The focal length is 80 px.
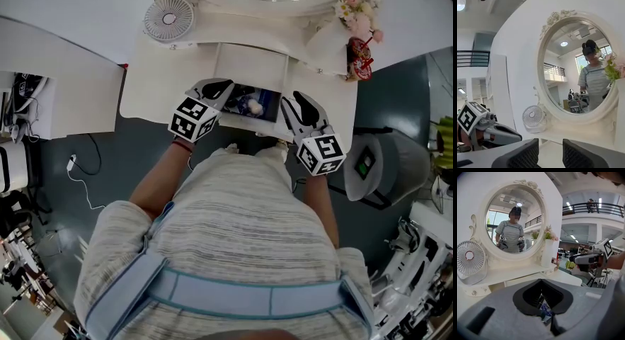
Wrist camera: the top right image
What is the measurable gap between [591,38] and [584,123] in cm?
44.1

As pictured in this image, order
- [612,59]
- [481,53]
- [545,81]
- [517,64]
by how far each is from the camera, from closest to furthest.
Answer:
[612,59] < [545,81] < [517,64] < [481,53]

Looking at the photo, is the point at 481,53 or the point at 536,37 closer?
the point at 536,37

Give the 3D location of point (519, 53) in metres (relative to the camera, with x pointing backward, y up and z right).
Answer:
(-0.960, 0.380, -0.261)

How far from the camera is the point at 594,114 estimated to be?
284 millimetres

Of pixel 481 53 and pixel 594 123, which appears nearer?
pixel 594 123

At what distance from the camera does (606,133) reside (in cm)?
23.2

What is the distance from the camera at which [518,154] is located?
56 millimetres

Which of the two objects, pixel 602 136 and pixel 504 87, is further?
pixel 504 87

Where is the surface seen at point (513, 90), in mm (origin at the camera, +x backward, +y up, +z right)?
(-1073, -79, -376)

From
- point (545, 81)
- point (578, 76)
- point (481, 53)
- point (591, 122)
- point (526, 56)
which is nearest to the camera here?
point (591, 122)

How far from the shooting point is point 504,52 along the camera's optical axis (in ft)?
4.91

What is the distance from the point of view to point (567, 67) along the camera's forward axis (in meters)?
0.47

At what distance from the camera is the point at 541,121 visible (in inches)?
17.27

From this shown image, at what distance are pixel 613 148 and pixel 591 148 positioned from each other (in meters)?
0.27

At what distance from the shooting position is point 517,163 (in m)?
0.05

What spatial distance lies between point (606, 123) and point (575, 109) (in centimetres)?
18.2

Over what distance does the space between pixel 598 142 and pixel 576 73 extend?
0.37 meters

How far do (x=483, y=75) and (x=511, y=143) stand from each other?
368.9 cm

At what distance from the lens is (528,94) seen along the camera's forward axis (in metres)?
0.79

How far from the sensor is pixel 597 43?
330 millimetres

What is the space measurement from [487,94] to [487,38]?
2952 millimetres

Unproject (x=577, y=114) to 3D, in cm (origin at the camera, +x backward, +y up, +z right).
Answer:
(-37.2, -15.8, 20.0)
